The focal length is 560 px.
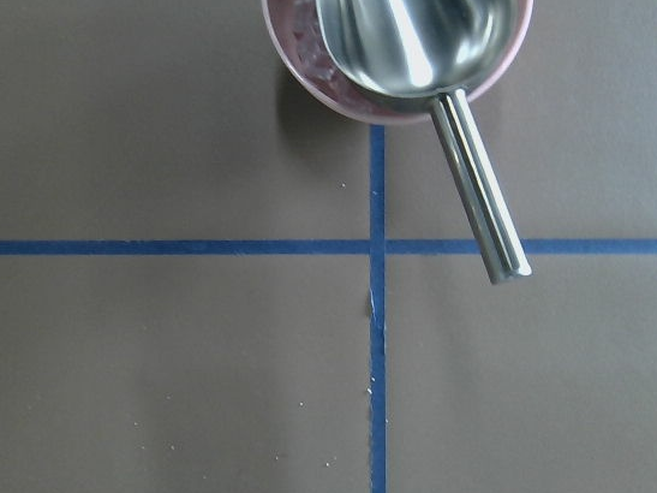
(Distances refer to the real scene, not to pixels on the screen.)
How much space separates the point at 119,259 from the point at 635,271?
345mm

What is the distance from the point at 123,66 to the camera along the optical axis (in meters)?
0.380

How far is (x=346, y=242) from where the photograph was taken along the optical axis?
37.4cm

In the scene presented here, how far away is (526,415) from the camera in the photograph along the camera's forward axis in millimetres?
368

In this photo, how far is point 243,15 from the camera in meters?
0.382

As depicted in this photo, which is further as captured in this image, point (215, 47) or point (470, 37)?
point (215, 47)

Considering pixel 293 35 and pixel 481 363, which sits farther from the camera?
pixel 481 363

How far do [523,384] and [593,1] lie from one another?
0.260 metres

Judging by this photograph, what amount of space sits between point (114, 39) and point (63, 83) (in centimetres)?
4.7

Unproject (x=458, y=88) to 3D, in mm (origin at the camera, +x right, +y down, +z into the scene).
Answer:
(64, -78, 277)

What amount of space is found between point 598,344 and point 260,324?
22.4 cm

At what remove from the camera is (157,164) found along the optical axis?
1.237 ft

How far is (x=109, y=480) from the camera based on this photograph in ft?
1.204

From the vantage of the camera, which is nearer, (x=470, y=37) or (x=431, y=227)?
(x=470, y=37)

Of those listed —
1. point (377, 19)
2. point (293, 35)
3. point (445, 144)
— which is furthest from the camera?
point (293, 35)

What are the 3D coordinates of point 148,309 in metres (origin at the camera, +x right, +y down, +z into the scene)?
(-0.122, 0.043, 0.372)

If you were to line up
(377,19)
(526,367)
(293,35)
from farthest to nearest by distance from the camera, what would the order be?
1. (526,367)
2. (293,35)
3. (377,19)

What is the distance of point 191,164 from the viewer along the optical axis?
37.7 cm

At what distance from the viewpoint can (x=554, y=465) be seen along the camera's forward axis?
14.42 inches

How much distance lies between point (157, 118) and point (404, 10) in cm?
18.0

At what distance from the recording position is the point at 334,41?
0.290m

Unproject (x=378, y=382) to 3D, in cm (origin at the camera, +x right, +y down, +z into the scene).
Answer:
(3.3, 9.1, 36.9)

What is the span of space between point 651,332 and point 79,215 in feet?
1.280
